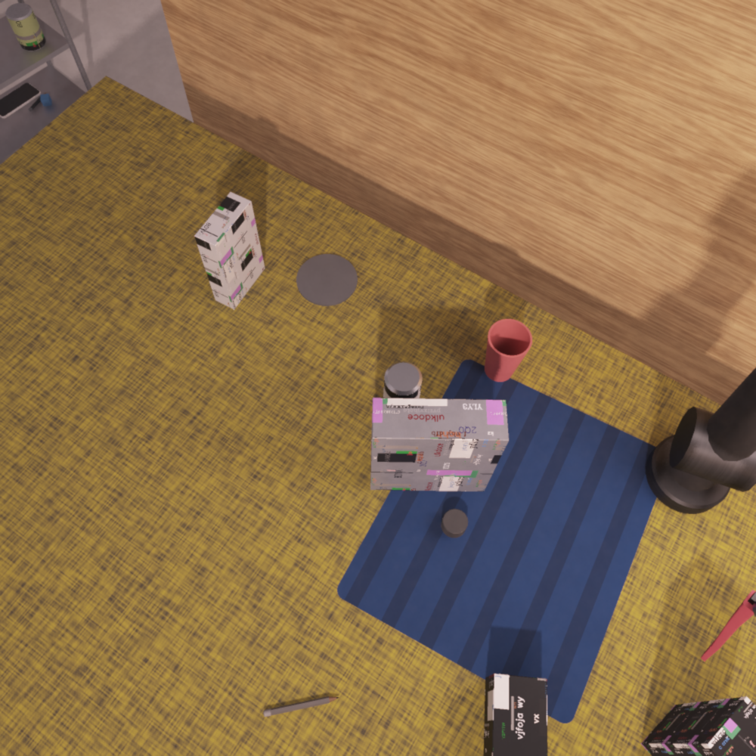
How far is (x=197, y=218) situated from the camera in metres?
1.298

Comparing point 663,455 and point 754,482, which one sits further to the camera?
point 663,455

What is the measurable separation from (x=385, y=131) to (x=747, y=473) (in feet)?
2.932

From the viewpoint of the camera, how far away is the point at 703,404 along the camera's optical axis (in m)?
1.152

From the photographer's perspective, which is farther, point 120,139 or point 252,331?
point 120,139

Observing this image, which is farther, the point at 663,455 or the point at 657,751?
the point at 663,455

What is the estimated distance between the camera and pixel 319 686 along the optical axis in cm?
95.6

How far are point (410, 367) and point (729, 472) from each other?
44.4 cm

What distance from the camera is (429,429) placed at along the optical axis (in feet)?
2.950

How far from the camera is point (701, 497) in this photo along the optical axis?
1046mm

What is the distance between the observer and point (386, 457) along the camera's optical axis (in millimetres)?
951

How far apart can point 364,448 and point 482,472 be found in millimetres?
197

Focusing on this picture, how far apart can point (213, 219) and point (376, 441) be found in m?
0.434

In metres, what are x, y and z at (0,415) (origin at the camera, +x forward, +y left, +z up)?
(1.120, 0.584, -0.058)

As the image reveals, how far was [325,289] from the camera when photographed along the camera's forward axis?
1.230 meters

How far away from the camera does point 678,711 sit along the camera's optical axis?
91.8 cm

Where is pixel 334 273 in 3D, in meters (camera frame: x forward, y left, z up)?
(1.246, 0.075, 0.180)
